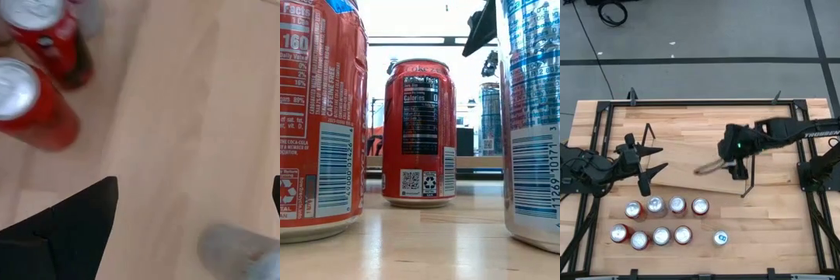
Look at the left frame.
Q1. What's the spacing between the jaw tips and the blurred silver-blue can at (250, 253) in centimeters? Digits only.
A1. 9

